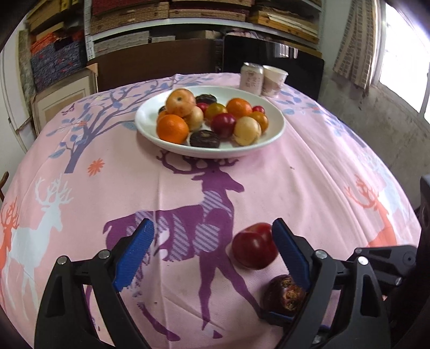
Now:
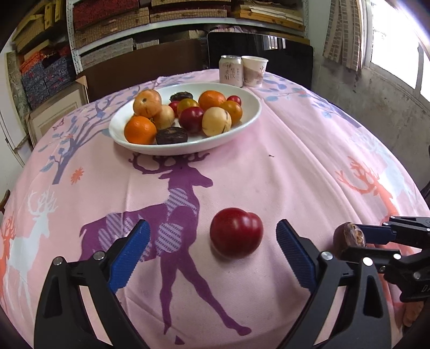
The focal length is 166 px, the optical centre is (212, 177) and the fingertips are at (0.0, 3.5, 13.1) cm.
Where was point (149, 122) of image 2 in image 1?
[183, 122]
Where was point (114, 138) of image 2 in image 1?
[145, 133]
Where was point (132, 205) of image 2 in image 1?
[166, 204]
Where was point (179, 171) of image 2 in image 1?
[211, 174]
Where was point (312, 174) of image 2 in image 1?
[326, 187]
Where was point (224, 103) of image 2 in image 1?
[253, 113]
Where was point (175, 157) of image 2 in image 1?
[206, 160]
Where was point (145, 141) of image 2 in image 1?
[178, 141]
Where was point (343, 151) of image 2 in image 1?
[351, 169]
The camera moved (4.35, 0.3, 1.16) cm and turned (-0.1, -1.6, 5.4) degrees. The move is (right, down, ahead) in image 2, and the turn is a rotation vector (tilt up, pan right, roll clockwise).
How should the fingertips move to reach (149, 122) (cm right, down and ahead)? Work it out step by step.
Match in image 1: (183, 122)
Lens distortion: too large to triangulate
Estimated depth ≈ 19.5 cm
Right of the camera ≈ -8.1 cm
Down from the camera ≈ -7.1 cm
Offset = (right, down, depth) − fingertips = (-8.1, -7.1, 19.5) − (0.0, 3.5, 13.1) = (-8.1, -10.6, 6.4) cm
Between the fingers? no
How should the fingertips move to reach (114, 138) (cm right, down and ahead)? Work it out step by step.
Match in image 1: (145, 133)
Lens distortion: too large to triangulate
Estimated depth ≈ 18.8 cm
Right of the camera ≈ -13.0 cm
Down from the camera ≈ -5.1 cm
Offset = (right, down, depth) − fingertips = (-13.0, -5.1, 18.8) − (0.0, 3.5, 13.1) = (-13.0, -8.6, 5.7) cm
Between the fingers? no
